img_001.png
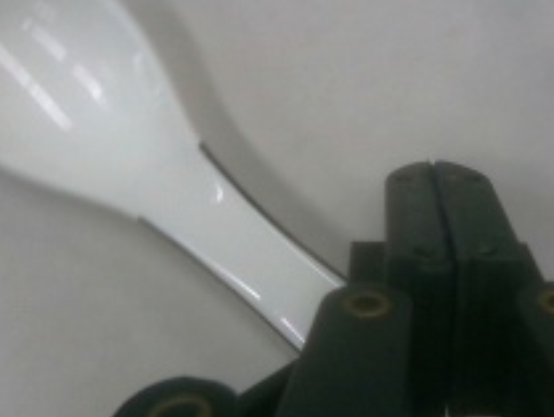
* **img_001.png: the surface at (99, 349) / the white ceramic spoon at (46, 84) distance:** 55 mm
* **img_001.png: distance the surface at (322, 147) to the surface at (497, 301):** 60 mm
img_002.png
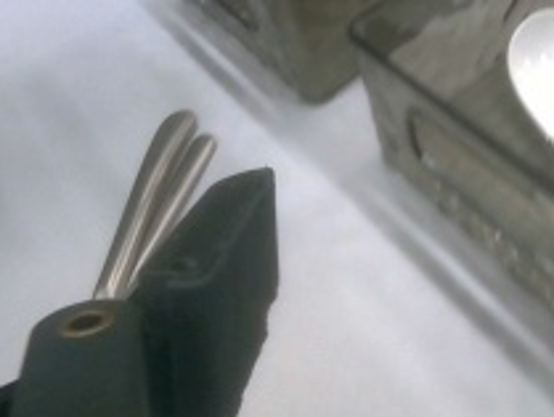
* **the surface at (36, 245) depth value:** 295 mm
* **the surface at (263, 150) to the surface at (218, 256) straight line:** 212 mm
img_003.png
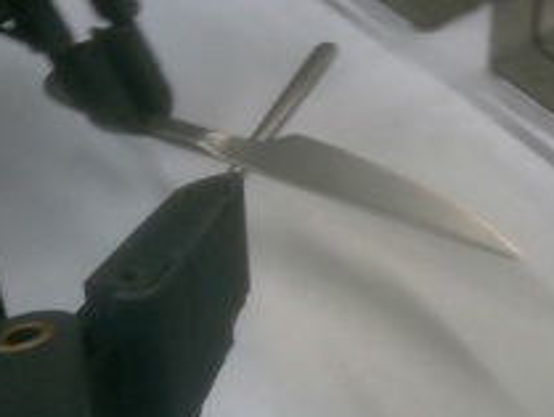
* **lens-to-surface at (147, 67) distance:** 246 mm
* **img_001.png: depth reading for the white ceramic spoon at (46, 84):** 122 mm
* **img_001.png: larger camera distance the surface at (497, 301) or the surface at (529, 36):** The surface at (529, 36)
